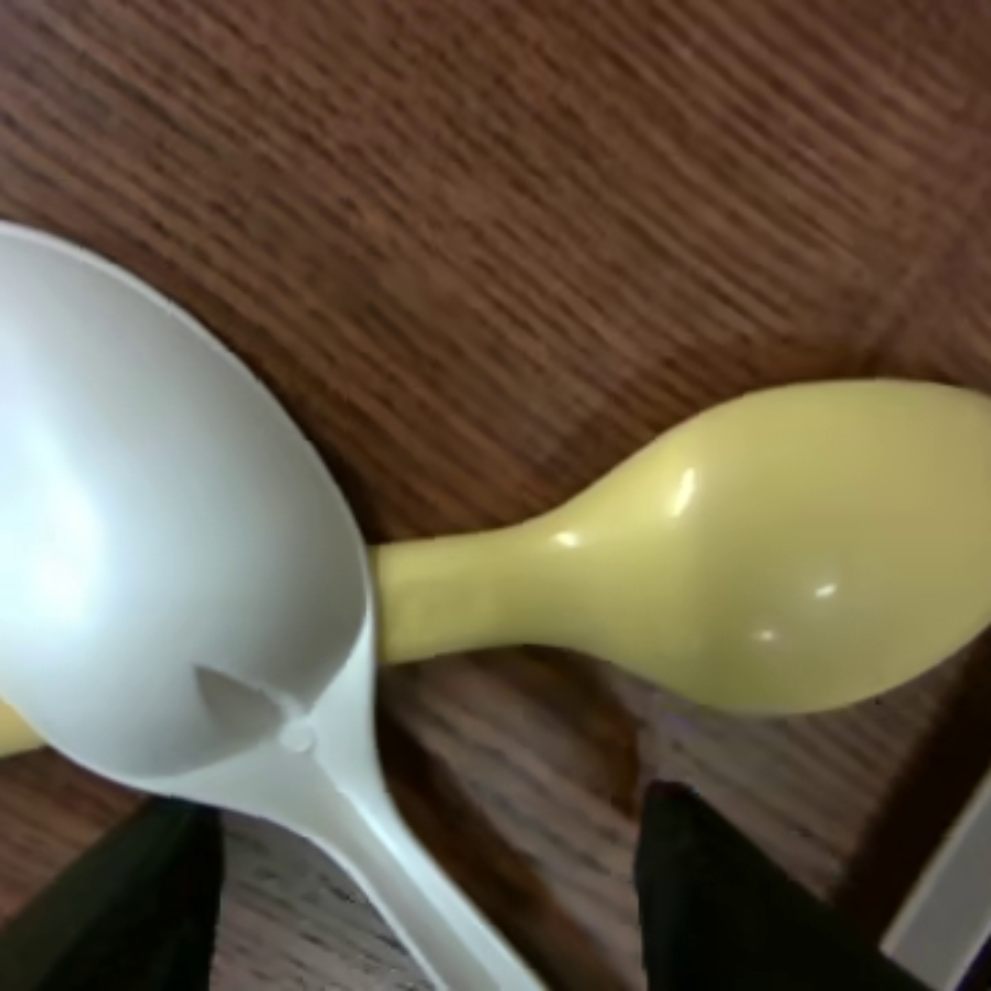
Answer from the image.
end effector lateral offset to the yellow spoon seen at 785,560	Right: 0.03 m
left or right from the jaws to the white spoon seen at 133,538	Left
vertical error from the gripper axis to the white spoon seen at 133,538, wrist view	Up: 0.04 m
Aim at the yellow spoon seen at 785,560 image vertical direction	Up
